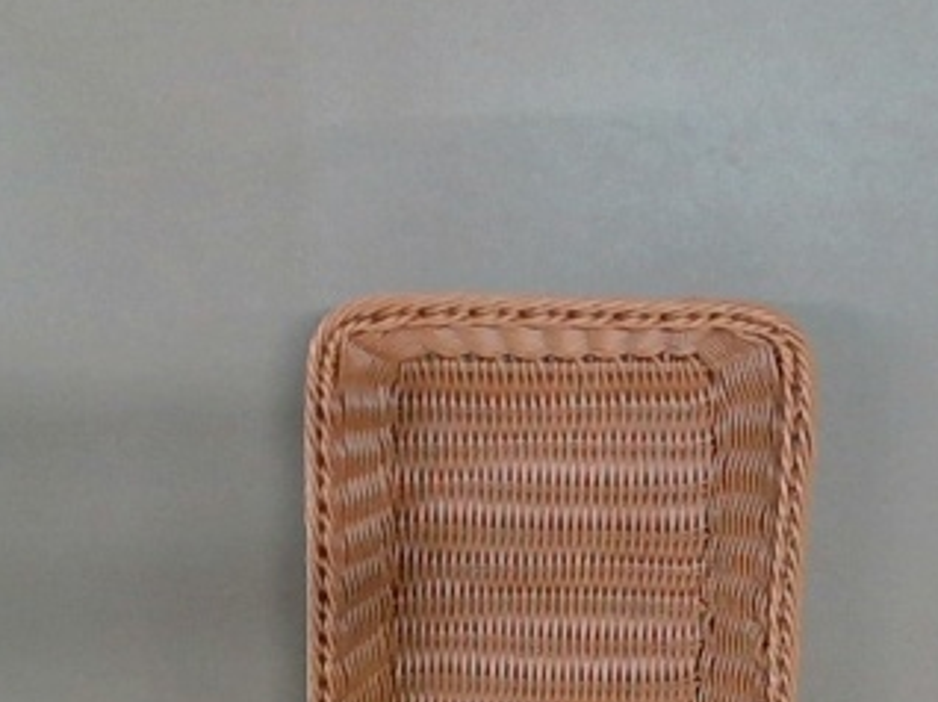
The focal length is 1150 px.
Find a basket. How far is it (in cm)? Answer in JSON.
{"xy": [556, 491], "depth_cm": 60.7}
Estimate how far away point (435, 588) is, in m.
0.616
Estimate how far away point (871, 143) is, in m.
0.583
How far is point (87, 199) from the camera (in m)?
0.593
